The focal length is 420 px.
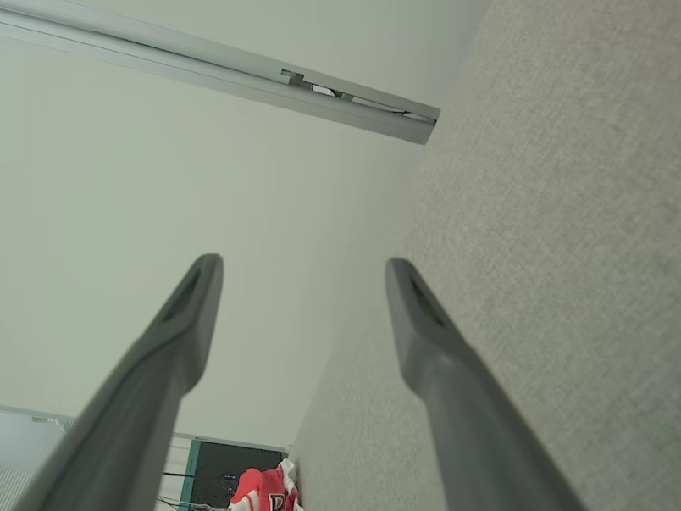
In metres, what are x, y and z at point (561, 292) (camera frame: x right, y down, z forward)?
(0.094, 0.016, 0.183)

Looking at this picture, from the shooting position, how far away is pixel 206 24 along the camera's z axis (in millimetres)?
561

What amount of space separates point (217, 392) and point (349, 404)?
0.766m

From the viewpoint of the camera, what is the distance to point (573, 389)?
169 millimetres

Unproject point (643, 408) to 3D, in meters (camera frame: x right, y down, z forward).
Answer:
(0.099, 0.050, 0.142)

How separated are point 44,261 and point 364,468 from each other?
780mm

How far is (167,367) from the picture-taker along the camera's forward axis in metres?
0.074

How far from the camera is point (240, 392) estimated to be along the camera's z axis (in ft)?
3.495

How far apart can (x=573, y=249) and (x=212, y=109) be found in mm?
588

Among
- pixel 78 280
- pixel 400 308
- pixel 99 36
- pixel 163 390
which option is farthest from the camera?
pixel 78 280

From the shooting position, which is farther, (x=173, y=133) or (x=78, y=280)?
(x=78, y=280)

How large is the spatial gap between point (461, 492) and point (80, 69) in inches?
28.84

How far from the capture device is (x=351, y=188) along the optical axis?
0.731 m

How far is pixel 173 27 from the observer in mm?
559

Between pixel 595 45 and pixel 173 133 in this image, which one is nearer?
pixel 595 45

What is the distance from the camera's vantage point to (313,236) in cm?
78.8

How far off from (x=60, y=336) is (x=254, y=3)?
83.8 cm

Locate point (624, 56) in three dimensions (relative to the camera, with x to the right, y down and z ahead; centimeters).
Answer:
(11.9, -8.3, 17.7)

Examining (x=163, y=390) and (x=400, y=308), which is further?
(x=400, y=308)

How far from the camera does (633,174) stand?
0.530 ft

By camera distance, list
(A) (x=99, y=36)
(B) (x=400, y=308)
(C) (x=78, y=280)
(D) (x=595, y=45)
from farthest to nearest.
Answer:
1. (C) (x=78, y=280)
2. (A) (x=99, y=36)
3. (D) (x=595, y=45)
4. (B) (x=400, y=308)

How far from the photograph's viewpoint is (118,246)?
0.775 m

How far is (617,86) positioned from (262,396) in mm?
1052
